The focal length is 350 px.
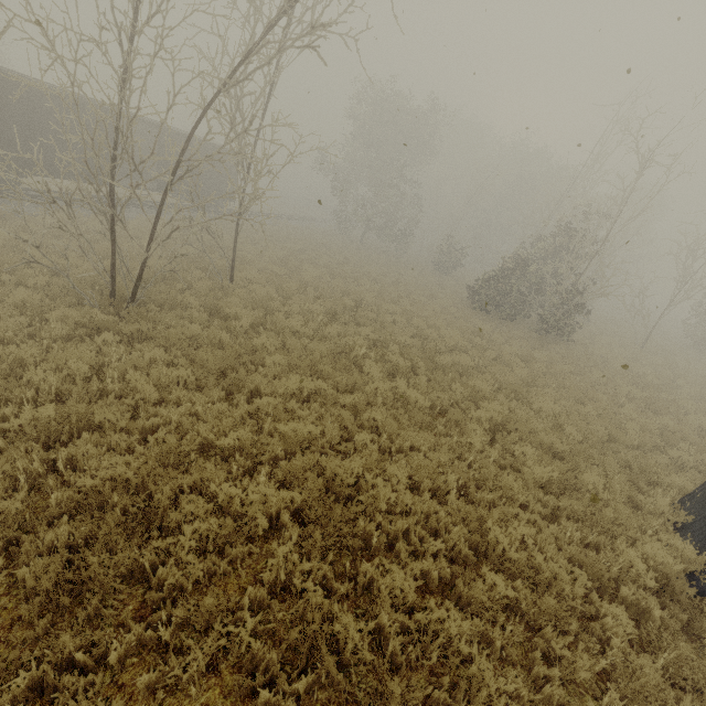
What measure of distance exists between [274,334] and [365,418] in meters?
4.23

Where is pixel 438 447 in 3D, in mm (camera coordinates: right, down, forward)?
(1724, 1902, 7117)

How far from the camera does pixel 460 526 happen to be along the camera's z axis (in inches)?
209

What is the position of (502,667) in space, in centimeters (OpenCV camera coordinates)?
(169, 355, 398)

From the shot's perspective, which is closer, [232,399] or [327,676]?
[327,676]

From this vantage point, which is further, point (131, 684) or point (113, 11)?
point (113, 11)

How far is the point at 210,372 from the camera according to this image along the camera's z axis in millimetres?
7789

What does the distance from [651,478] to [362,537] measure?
307 inches

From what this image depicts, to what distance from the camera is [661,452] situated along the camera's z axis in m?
10.2

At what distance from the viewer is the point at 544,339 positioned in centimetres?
1767

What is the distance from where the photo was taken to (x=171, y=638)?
3.55 meters

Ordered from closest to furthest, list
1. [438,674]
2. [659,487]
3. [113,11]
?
1. [438,674]
2. [113,11]
3. [659,487]

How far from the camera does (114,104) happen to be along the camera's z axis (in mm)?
7109

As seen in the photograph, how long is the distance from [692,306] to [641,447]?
25.9 meters

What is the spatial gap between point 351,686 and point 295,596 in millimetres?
1076

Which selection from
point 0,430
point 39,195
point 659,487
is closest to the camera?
point 0,430

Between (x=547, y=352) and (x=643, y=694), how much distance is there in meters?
13.4

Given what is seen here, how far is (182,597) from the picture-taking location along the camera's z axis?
151 inches

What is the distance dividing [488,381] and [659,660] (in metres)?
7.52

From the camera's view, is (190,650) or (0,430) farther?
(0,430)

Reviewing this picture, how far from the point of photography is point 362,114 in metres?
29.3
